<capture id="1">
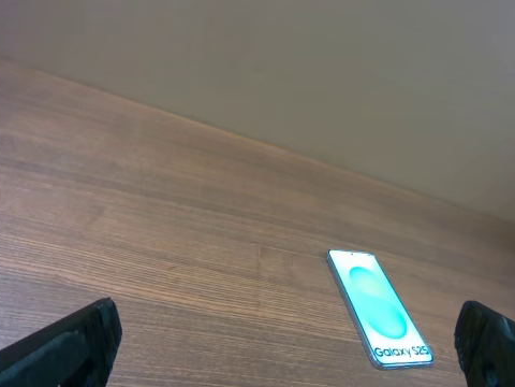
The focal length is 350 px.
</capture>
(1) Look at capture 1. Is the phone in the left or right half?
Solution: right
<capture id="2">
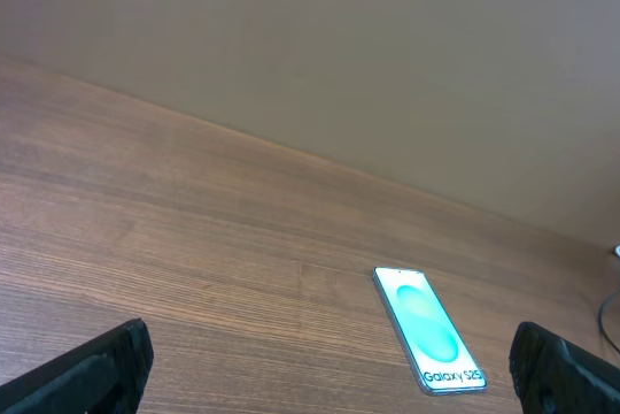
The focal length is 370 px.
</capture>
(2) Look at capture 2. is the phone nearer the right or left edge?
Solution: right
